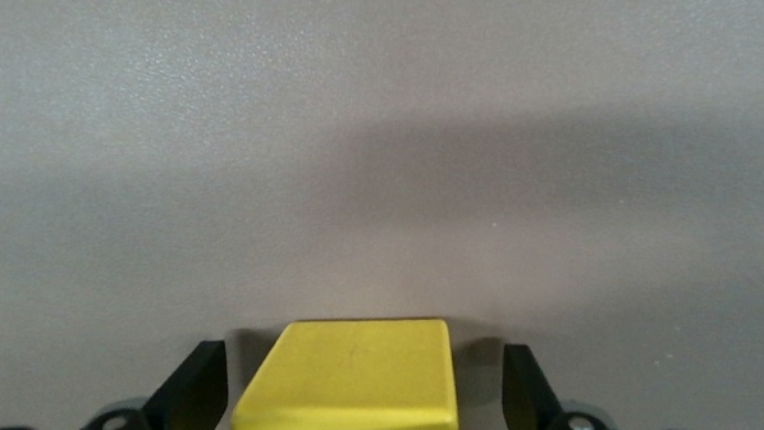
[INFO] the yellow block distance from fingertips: 56 millimetres
